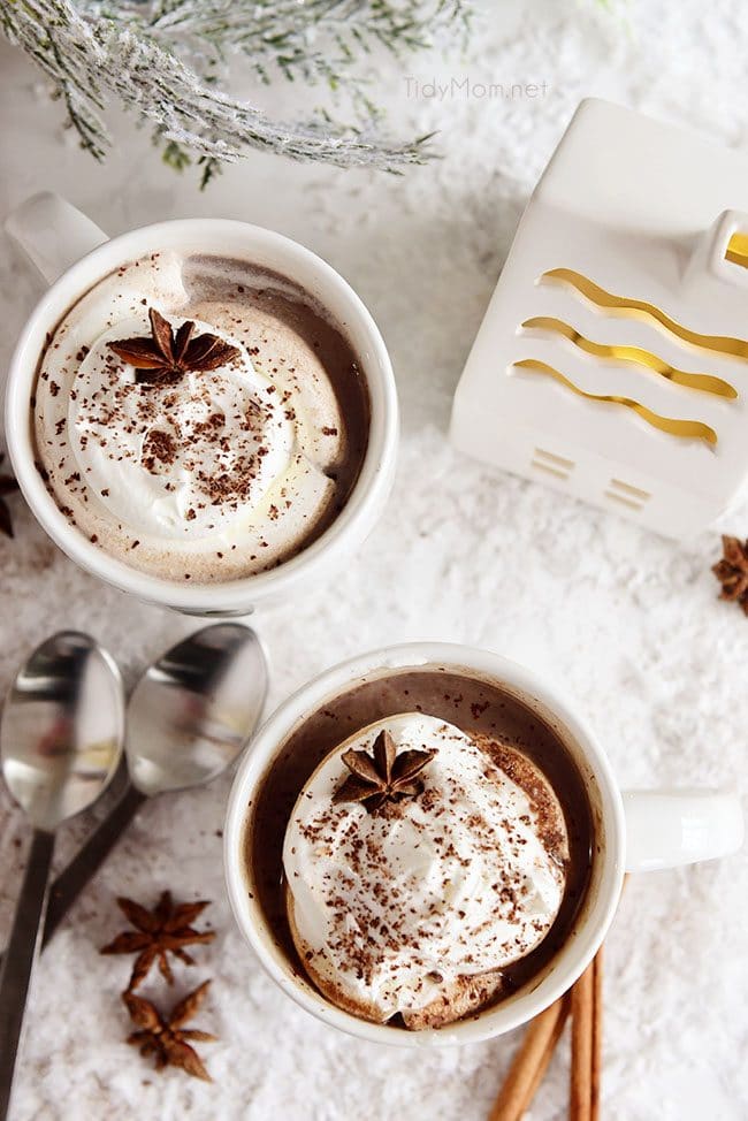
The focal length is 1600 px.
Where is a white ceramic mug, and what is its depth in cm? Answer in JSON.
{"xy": [615, 836], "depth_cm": 36.8}
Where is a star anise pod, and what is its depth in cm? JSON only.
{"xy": [172, 352], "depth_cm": 36.0}
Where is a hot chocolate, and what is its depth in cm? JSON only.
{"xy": [422, 846], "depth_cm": 36.2}
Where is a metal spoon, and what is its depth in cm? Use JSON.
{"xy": [176, 736], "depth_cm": 44.9}
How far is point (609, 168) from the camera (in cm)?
34.5
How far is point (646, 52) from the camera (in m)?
0.462
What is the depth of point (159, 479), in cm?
36.2
